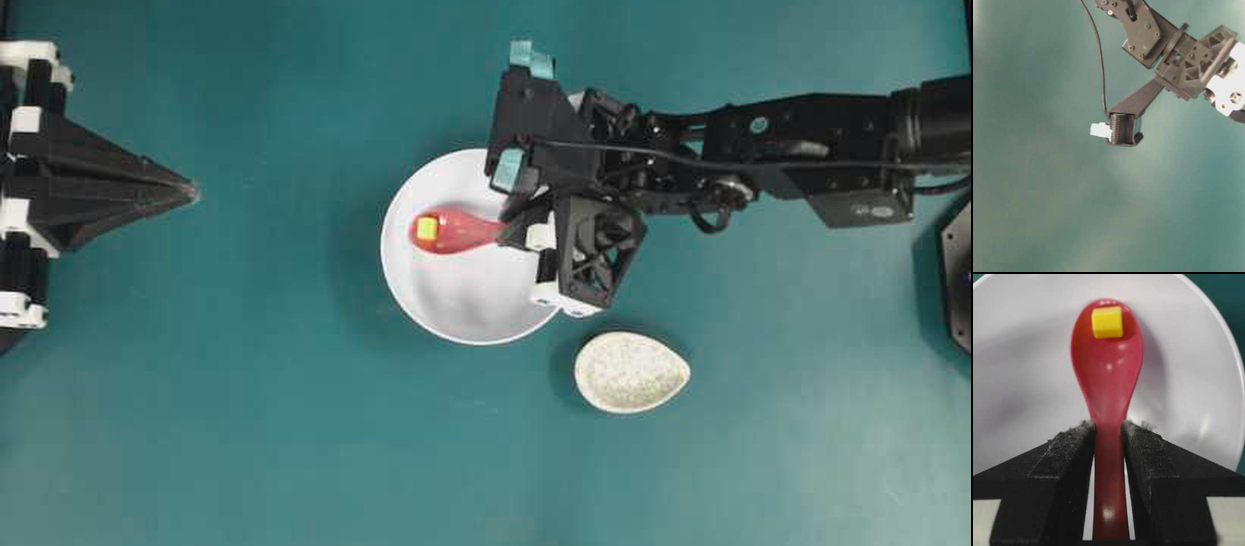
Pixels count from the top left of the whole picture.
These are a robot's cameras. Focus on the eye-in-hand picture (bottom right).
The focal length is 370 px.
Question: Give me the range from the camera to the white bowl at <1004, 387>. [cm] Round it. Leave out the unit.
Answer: 21

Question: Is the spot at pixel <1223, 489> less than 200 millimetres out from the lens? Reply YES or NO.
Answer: YES

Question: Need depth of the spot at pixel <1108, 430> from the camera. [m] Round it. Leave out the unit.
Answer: 0.17

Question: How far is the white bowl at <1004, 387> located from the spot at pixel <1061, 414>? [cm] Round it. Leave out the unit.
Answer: 4

